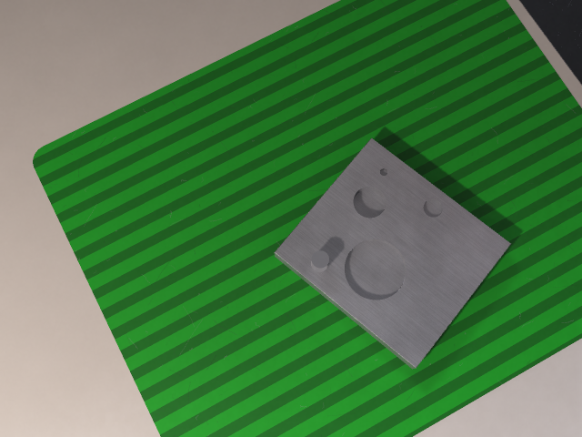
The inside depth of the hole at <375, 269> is 0.7 cm.
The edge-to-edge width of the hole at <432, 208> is 1.6 cm.
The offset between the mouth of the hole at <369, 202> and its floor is 1.1 cm.
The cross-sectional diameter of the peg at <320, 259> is 1.4 cm.
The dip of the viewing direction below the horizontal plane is 76 degrees.
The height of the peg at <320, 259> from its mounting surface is 1.8 cm.
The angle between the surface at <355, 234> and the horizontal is 0 degrees.
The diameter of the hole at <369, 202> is 2.7 cm.
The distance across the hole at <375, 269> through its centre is 5.0 cm.
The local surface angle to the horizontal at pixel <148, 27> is 0 degrees.
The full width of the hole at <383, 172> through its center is 0.6 cm.
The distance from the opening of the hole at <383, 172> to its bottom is 0.5 cm.
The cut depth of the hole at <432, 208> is 0.4 cm.
